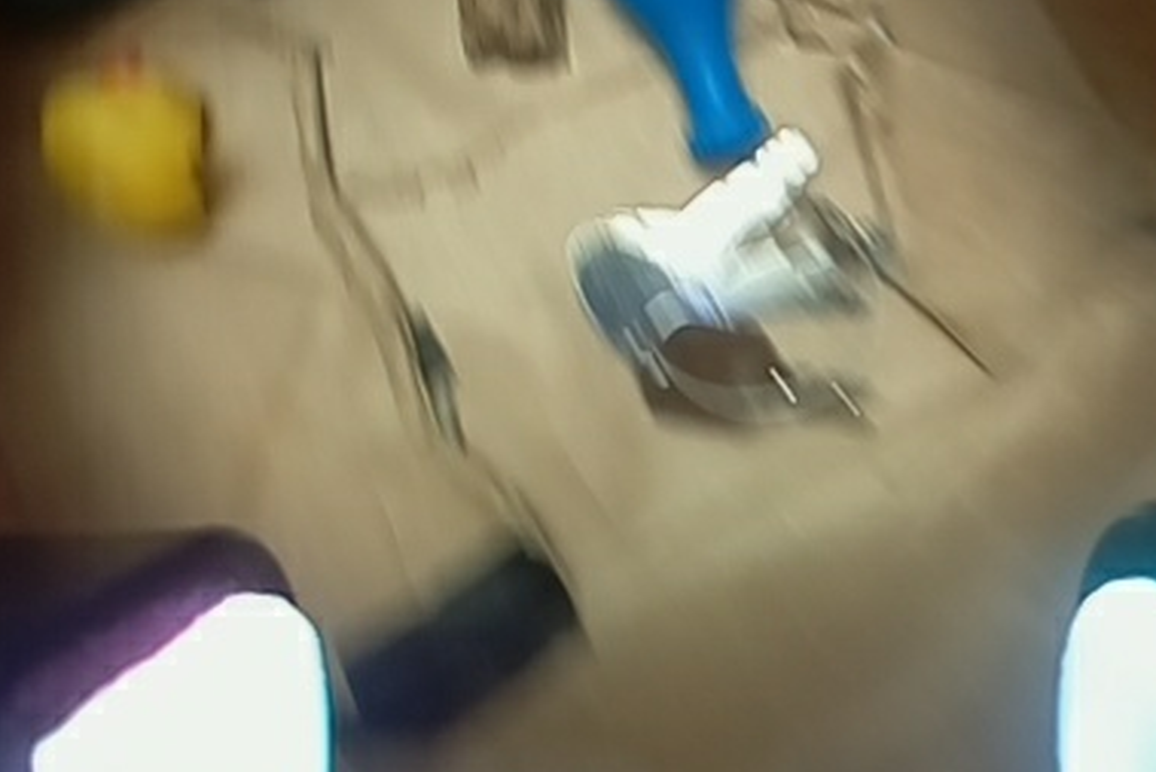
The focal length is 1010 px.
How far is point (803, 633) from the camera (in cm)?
20.5
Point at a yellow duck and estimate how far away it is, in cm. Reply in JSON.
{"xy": [120, 126], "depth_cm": 19.6}
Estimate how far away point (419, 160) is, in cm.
22.0
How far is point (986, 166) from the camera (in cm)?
22.3
